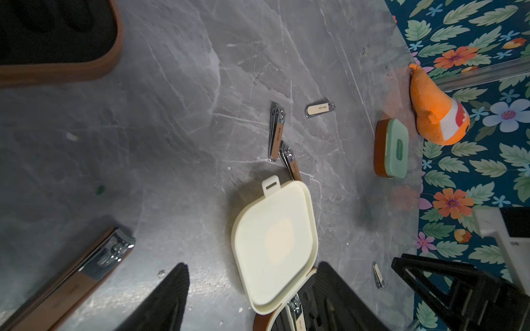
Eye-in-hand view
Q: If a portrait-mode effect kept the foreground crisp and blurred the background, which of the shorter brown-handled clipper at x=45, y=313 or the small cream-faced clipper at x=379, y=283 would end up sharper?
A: the shorter brown-handled clipper
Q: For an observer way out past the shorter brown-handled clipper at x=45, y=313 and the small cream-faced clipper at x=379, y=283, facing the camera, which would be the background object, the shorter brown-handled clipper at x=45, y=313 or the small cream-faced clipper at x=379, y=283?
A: the shorter brown-handled clipper
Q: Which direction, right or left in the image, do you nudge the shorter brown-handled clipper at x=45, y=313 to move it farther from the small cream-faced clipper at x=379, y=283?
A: left
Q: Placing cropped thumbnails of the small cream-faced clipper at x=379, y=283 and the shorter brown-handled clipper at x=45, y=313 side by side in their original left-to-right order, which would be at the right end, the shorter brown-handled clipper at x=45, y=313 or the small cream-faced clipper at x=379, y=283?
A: the small cream-faced clipper
